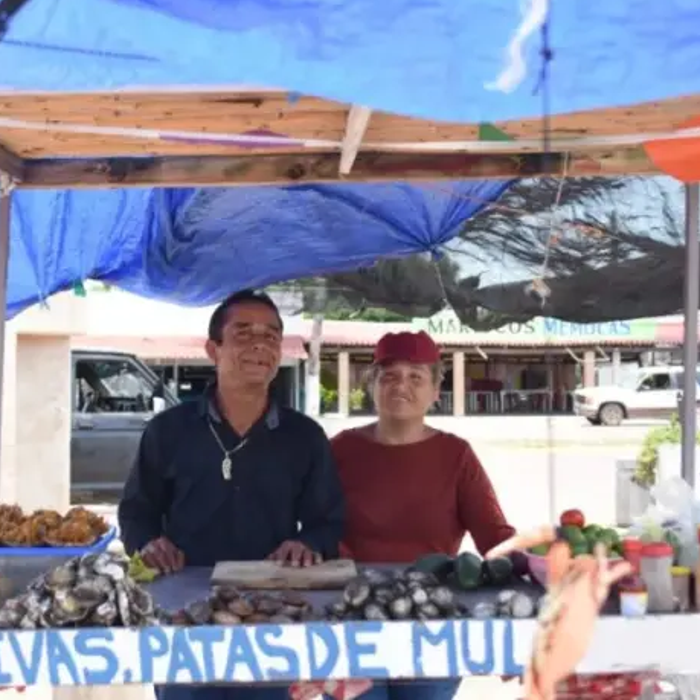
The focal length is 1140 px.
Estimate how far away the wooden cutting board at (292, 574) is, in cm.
305.5
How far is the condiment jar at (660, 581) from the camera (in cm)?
269.9
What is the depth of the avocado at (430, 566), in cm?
310.7
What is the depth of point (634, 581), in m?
2.664
